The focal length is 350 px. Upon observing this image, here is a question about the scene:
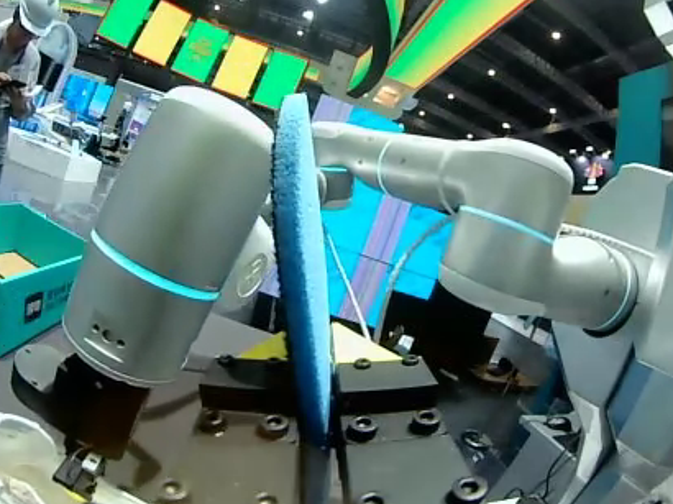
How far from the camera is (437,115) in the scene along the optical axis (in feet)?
21.966

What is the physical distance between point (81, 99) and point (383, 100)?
581.1cm

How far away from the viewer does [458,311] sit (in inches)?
107.36

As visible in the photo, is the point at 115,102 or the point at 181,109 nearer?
the point at 181,109

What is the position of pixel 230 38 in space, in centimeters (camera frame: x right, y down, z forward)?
(-207.1, -403.3, 553.7)

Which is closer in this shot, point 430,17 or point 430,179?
point 430,179

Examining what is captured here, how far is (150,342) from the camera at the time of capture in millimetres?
183

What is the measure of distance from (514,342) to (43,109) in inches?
295.77

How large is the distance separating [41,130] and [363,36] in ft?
18.684

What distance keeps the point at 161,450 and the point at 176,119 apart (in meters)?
0.467

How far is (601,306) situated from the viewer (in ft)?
1.136

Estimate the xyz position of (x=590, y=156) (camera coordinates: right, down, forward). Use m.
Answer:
(5.488, -1.813, 5.812)

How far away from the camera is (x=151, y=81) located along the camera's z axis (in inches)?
221.34

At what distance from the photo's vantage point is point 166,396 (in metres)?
0.530

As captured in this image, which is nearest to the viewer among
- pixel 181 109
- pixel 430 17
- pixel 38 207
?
pixel 181 109

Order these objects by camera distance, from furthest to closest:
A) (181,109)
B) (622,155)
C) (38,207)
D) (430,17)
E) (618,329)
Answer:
(430,17) → (38,207) → (622,155) → (618,329) → (181,109)

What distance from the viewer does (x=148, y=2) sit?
4.554m

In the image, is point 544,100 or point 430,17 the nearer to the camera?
point 430,17

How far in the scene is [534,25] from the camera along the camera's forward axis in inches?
141.91

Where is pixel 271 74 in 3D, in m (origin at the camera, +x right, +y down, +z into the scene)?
(-1.252, -3.341, 5.916)

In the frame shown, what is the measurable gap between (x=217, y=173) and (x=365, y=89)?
616.8 cm

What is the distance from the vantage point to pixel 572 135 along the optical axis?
18.751 ft

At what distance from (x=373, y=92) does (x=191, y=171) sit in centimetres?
633.6
